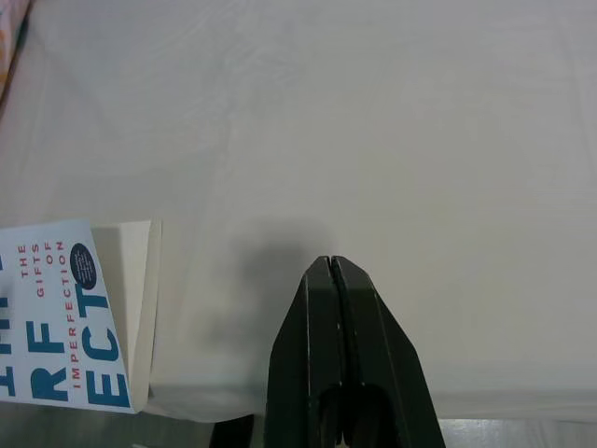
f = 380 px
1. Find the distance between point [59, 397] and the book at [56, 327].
Straight line: 5.4 centimeters.
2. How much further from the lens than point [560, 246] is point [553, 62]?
Depth difference is 4.0 centimeters.
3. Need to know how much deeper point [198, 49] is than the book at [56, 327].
Something like 8.3 centimeters.
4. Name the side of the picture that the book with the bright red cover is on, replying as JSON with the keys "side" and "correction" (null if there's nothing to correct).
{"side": "left", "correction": "The book's cover is white with blue and red lettering, not bright red."}
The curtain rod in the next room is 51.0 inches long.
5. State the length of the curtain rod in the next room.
51.0 inches
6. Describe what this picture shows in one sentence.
A dark gripper points over a pale, cloth-like surface, with a partly visible book at the left whose white cover is lifted a little and a bit of patterned material in the top-left corner.
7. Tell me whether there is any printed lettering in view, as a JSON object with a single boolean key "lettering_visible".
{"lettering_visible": true}
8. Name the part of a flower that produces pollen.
The anther
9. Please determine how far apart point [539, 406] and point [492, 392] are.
My estimate is 2.9 centimeters.
